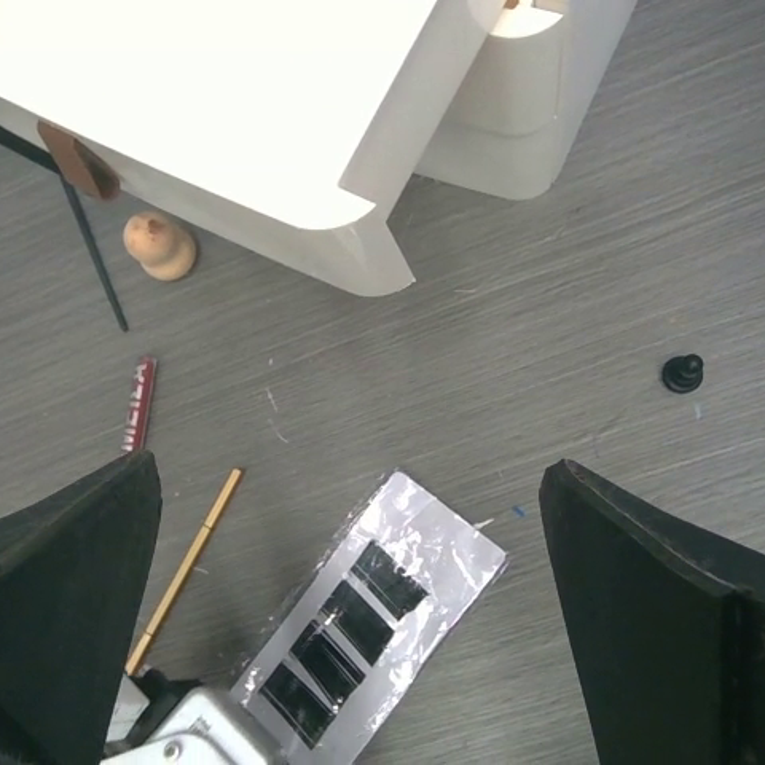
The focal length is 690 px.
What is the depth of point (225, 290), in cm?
46.3
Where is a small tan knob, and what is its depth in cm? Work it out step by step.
Position in the image: (160, 246)
Edges: (131, 217), (187, 272)
Size in pixels = sqrt((187 - 131)^2 + (272 - 217)^2) = 78 px
True size ≈ 5.0 cm
Depth = focal length * true size / size in pixels = 690 * 5.0 / 78 = 44.2 cm
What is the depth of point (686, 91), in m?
0.424
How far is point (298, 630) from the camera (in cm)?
40.5
